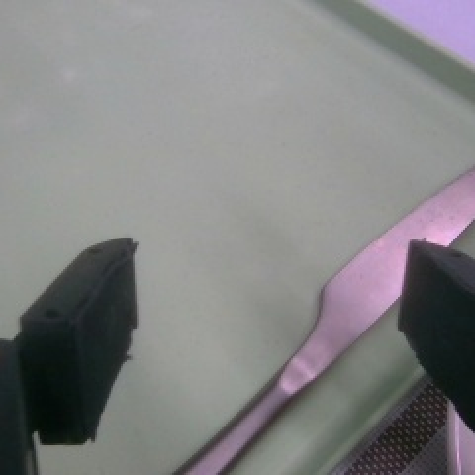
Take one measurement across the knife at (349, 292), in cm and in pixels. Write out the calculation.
Actual size ≈ 2.1 cm
Edges: (334, 277), (377, 320)
Apparent size = √((377 - 334)² + (320 - 277)²) = 61 px
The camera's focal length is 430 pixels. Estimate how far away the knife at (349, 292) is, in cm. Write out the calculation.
Distance = focal length × actual size / apparent size = 430 × 2.1 / 61 = 14.8 cm
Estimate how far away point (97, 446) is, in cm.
15.5
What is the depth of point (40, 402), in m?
0.07
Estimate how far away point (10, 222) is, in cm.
19.2
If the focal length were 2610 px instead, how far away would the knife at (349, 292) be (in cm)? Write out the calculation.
Distance = focal length × actual size / apparent size = 2610 × 2.1 / 61 = 89.9 cm
